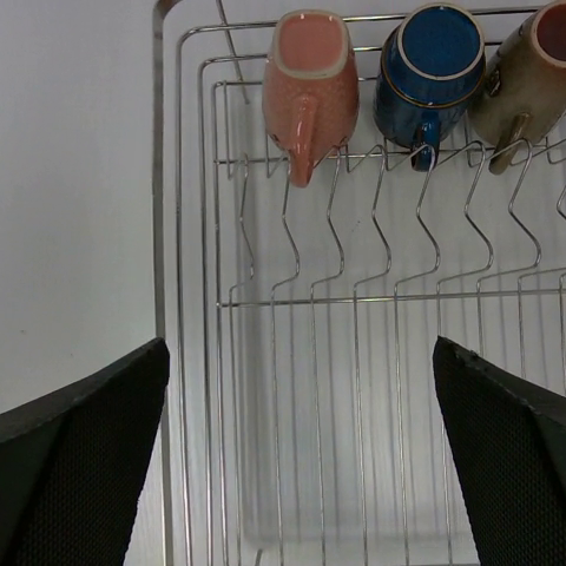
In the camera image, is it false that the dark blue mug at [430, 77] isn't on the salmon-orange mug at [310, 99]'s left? no
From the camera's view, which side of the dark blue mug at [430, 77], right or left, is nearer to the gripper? left
